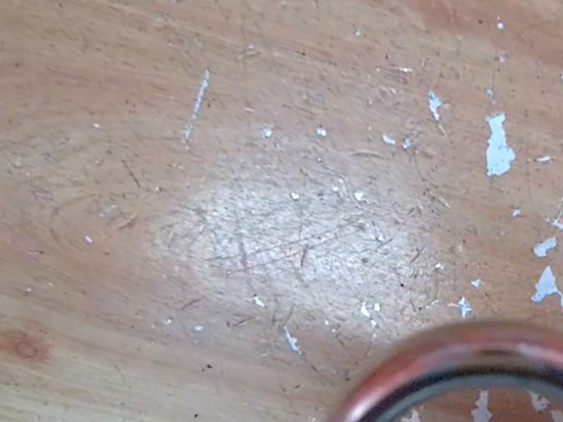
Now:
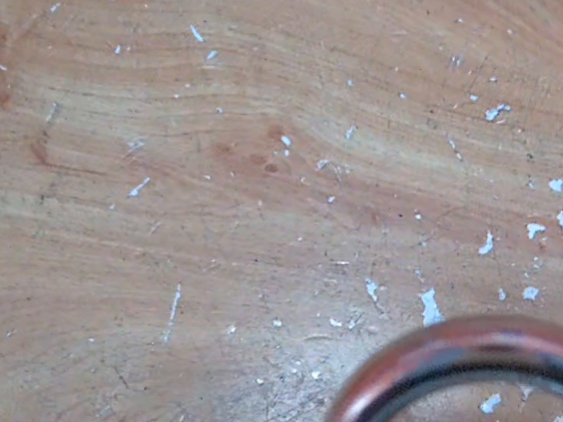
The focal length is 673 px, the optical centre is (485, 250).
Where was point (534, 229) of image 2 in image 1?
out of view
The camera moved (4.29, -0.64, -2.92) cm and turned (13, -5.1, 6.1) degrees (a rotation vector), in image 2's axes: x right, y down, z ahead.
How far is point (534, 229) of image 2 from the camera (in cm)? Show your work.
In image 1: out of view, so can't triangulate
Depth by eye ≈ 24.7 cm
